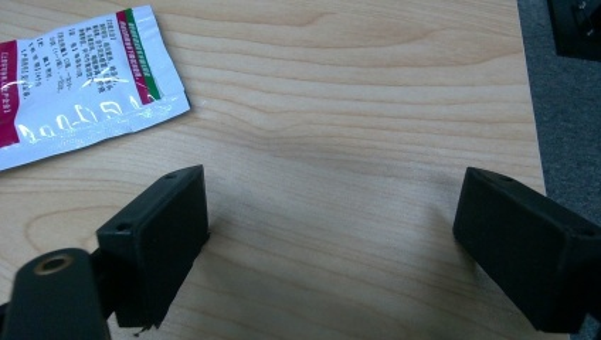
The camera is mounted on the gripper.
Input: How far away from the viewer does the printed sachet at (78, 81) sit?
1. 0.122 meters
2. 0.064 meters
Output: 1
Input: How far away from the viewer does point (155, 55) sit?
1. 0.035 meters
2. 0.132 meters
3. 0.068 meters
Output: 2
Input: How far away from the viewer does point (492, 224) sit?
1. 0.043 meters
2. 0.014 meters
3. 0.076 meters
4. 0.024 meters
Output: 3
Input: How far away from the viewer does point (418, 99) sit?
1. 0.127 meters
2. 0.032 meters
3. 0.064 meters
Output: 1
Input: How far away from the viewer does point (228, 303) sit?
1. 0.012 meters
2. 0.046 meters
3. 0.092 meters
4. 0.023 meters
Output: 3
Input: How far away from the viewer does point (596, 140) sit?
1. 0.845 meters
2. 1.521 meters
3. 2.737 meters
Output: 1
